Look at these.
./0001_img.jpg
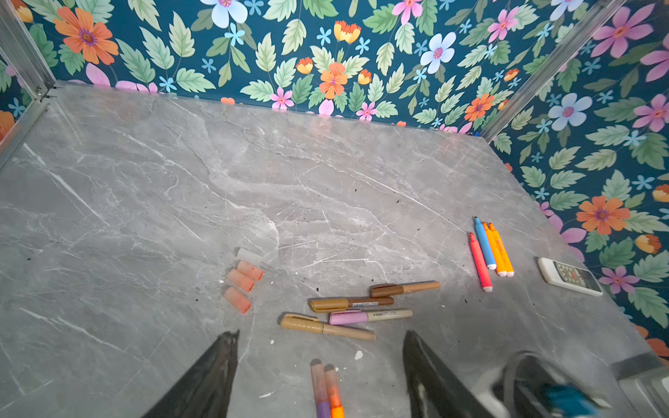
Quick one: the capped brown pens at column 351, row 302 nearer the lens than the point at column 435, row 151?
yes

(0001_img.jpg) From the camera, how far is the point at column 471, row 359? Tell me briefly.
Close to 358 mm.

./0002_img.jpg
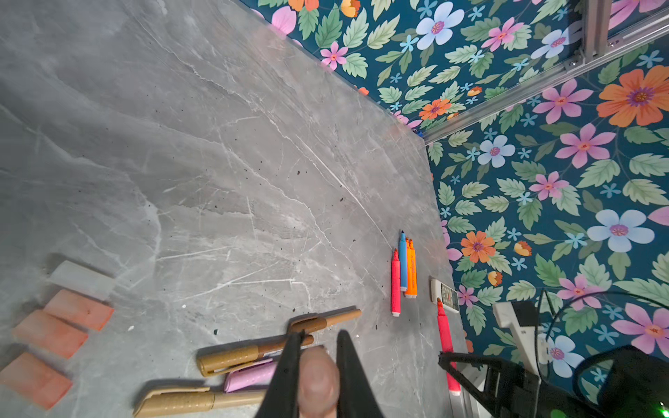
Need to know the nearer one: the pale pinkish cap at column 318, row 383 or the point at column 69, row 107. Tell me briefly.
Going with the pale pinkish cap at column 318, row 383.

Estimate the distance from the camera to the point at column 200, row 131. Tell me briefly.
Close to 270 mm.

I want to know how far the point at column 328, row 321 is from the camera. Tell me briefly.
It's 319 mm away.

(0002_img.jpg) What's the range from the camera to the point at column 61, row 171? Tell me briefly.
Approximately 185 mm.

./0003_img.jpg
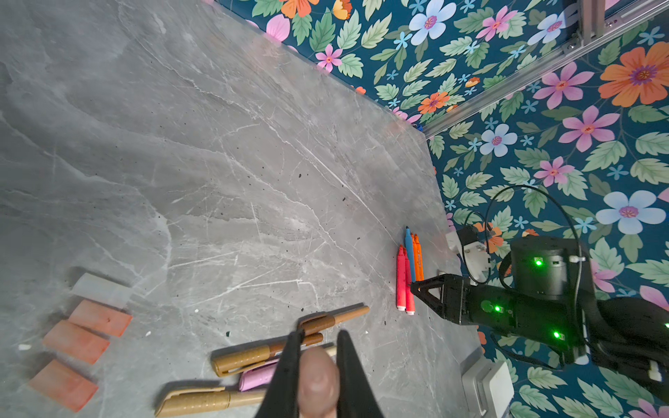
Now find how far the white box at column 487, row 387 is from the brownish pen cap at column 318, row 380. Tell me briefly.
Estimated: 612 mm.

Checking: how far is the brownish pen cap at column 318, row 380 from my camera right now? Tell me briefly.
The depth is 67 mm.

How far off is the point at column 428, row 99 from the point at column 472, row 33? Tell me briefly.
About 179 mm.

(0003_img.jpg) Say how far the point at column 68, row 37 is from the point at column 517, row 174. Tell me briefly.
It comes to 893 mm.

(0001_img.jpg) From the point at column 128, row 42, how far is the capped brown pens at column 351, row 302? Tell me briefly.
roughly 612 mm

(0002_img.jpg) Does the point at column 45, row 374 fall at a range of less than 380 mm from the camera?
yes

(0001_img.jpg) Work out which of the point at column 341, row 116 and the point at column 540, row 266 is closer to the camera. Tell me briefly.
Should be the point at column 540, row 266.

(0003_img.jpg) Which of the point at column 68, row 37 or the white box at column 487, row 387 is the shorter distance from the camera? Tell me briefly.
Closer: the point at column 68, row 37

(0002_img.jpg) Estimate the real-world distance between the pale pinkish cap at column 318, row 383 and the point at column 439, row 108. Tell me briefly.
Roughly 799 mm in a straight line.

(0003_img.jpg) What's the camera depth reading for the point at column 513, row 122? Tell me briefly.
About 654 mm.

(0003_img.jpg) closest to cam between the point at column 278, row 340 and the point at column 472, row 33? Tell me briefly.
The nearer one is the point at column 278, row 340.

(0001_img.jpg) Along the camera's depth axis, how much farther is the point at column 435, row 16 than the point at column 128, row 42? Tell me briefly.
by 72 mm

